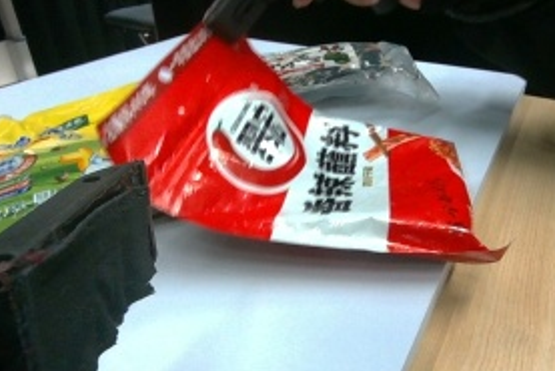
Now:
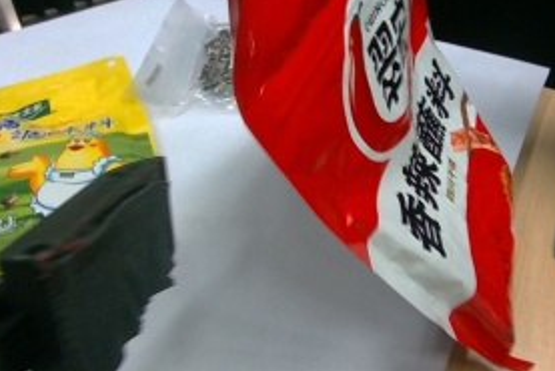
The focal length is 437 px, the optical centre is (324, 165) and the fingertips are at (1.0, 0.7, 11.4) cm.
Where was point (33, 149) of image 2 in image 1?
[78, 144]
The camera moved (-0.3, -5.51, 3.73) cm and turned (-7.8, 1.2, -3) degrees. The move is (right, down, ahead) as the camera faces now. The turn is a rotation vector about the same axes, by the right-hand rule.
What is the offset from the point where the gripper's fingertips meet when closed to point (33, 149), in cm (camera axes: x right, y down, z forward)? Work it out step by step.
Same point in image 1: (78, 144)
Lens distortion: small
Without the rotation = (78, 144) rotated by (7.8, -1.2, 3) degrees = (64, 69)
Disparity in y = 69 - 149 = -80 px
Pixels from centre = 69 - 165 = -96 px
Depth = (focal length * move down - pixels from centre * move ahead) / disparity = (437 * (-5.51) - (-96) * 3.73) / (-80) = (-2407.87 - (-358.08)) / (-80) = -2049.79 / (-80) = 25.6 cm
Right of the camera ~ -17.3 cm
Down from the camera ~ -0.9 cm
From the fingertips = (right, down, depth) - fingertips = (-17.3, -0.9, 25.6) - (1.0, 0.7, 11.4) = (-18.3, -1.6, 14.2) cm
If I closed now, would that point be between the fingertips? no
